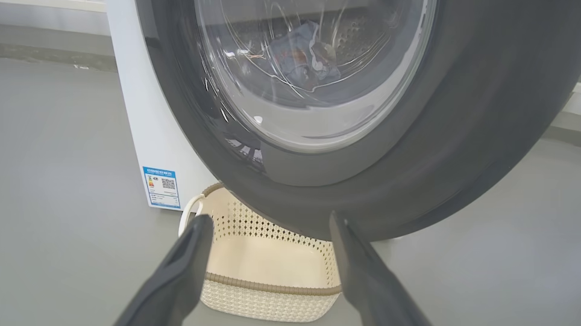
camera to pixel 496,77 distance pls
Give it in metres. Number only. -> 0.196
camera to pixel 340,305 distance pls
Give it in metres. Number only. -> 0.519
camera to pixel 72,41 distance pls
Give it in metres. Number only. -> 1.030
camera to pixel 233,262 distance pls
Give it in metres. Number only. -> 0.562
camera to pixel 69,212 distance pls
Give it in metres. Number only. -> 0.581
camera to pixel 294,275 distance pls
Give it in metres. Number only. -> 0.559
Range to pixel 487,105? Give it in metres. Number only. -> 0.202
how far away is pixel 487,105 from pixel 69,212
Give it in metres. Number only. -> 0.714
